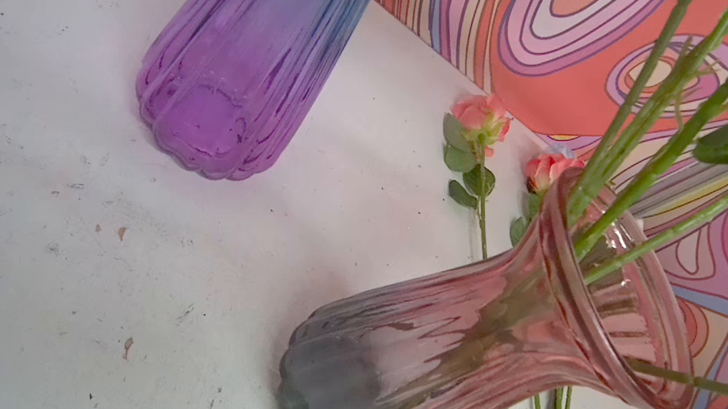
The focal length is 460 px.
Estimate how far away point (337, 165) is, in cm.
42.4
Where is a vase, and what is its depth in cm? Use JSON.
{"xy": [417, 356], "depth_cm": 23.3}
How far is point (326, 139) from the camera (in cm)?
42.9
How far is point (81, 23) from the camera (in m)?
0.315
